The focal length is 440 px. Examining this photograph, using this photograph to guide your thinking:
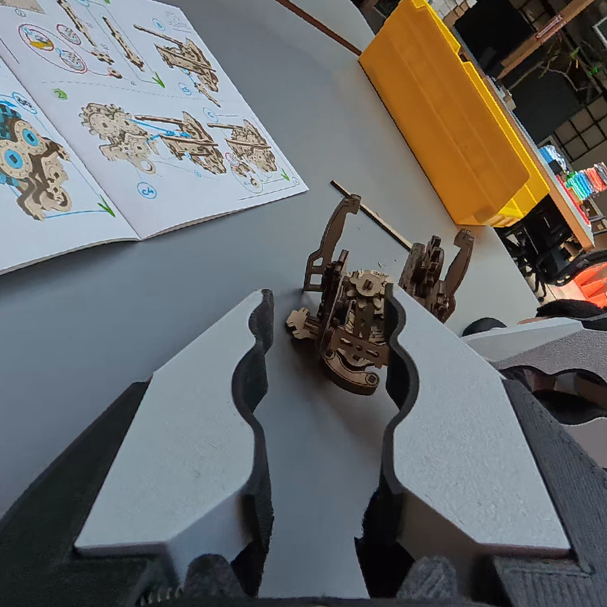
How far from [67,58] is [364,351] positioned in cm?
17.8

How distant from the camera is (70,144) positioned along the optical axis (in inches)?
7.09

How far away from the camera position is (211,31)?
32.2 cm

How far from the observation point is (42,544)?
0.211ft

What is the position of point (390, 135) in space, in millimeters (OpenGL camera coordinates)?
(108, 202, -538)

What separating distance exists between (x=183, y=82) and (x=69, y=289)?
0.167 m

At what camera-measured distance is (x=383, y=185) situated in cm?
43.1

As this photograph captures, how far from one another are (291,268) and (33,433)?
152mm

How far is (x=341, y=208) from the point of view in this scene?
0.184 meters

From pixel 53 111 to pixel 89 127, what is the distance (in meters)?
0.012

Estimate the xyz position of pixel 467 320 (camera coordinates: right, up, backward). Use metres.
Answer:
(0.160, -0.018, -0.412)

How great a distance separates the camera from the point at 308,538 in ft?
0.527

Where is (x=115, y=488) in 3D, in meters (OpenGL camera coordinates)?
(-0.030, -0.031, -0.072)

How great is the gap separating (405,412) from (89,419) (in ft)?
0.313

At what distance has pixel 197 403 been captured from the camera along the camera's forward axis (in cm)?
8.9

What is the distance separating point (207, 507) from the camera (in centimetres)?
6.7

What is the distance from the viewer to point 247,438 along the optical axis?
80 millimetres
